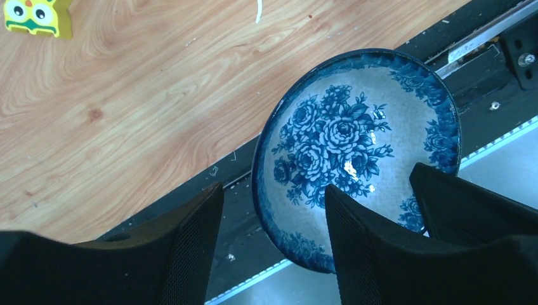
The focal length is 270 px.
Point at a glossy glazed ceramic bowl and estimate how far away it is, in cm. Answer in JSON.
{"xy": [343, 140], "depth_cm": 17.5}
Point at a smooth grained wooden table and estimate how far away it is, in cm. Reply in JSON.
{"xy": [127, 114], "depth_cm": 29.4}
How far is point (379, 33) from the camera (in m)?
0.28
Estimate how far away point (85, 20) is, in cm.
26.7
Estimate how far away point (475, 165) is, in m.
0.32
